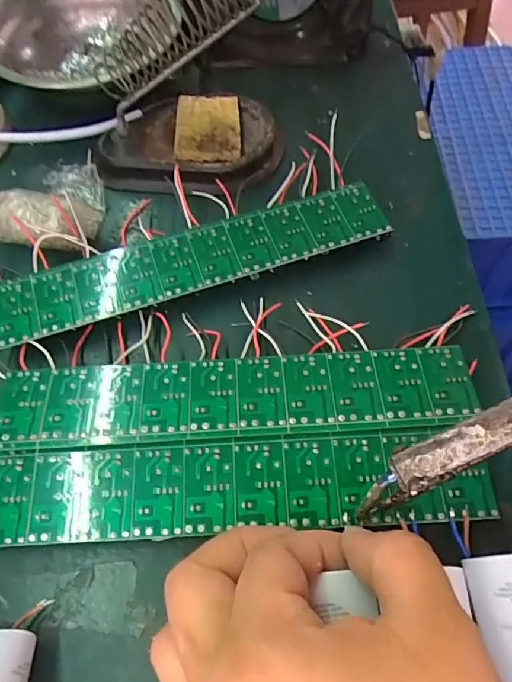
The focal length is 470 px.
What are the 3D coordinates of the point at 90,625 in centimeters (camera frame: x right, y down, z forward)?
(-6.2, 10.7, 17.3)

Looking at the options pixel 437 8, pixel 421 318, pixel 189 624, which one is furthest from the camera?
pixel 437 8

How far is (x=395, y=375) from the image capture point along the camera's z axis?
0.204 metres

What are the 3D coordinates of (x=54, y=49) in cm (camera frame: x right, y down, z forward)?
(-14.3, -20.7, 35.5)

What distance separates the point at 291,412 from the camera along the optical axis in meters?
0.194

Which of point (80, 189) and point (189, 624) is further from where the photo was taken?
point (80, 189)

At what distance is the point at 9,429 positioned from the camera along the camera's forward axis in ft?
0.634

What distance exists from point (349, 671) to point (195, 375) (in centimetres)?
12.7

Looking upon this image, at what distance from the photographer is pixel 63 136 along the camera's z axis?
30.1 cm

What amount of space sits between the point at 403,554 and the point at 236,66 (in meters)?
0.337

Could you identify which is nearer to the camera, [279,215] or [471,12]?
[279,215]

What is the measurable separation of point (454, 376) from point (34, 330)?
0.193 metres

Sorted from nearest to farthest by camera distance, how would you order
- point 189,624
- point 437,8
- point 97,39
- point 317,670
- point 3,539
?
point 317,670 → point 189,624 → point 3,539 → point 97,39 → point 437,8

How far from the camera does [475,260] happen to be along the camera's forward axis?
71.3 cm

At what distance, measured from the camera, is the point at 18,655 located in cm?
15.5

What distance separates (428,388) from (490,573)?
2.92 inches

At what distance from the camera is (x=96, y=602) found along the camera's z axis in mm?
177

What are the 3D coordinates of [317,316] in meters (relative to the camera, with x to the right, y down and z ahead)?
(0.030, -0.012, 0.234)

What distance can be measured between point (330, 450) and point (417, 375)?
2.01 inches

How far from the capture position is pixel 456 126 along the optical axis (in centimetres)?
80.6

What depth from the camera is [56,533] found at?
18.0cm

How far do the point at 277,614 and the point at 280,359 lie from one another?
0.362 feet

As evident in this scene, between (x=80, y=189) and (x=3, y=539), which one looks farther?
(x=80, y=189)
